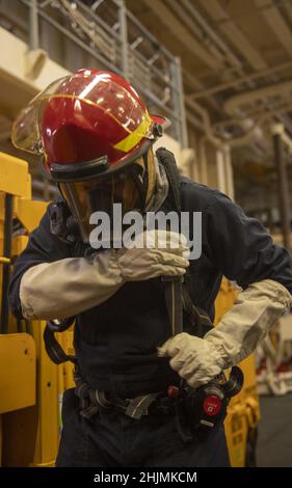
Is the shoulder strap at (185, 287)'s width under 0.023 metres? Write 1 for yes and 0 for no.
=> 0
